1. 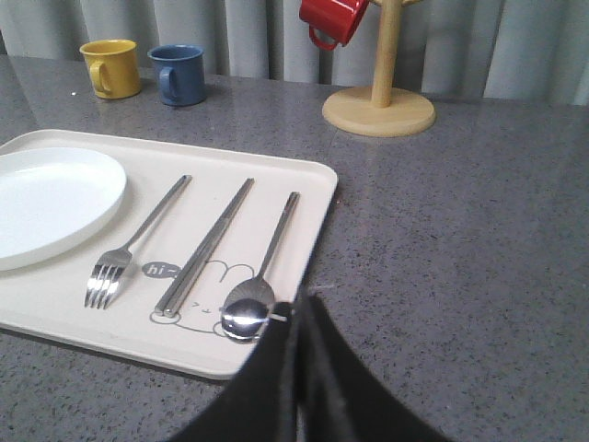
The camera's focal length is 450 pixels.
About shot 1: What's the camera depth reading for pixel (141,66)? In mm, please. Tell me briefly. Maybe 793 mm.
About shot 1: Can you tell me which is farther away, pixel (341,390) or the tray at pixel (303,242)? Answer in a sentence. The tray at pixel (303,242) is further.
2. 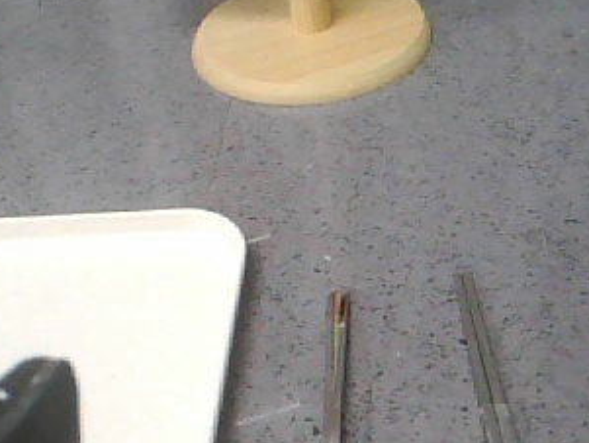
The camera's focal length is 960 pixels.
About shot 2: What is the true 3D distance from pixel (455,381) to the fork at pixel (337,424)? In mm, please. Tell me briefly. Somewhere around 49 mm.
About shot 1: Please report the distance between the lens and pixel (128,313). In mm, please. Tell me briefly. Roughly 322 mm.
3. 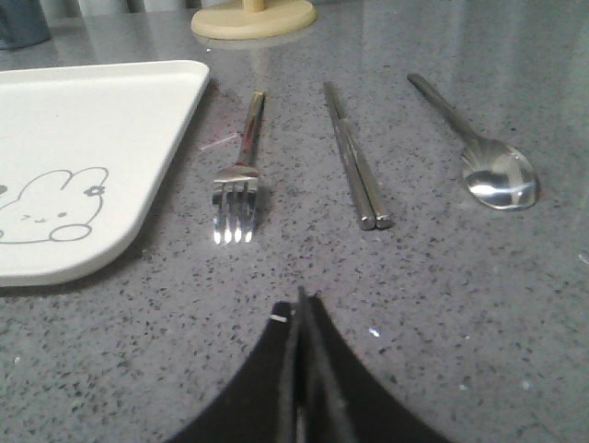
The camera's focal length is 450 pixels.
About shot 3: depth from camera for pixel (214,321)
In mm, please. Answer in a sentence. It's roughly 177 mm from the lens.
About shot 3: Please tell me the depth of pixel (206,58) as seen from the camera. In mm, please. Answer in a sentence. I'd say 447 mm.
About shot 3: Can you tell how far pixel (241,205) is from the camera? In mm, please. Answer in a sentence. Pixel (241,205) sits about 227 mm away.
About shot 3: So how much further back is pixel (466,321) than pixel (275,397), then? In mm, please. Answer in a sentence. Pixel (466,321) sits 95 mm further back.
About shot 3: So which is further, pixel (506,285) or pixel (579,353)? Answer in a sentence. Pixel (506,285) is the more distant one.
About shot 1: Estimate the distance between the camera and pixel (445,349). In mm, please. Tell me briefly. Somewhere near 296 mm.
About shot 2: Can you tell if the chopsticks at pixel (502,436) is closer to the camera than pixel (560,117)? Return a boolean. true
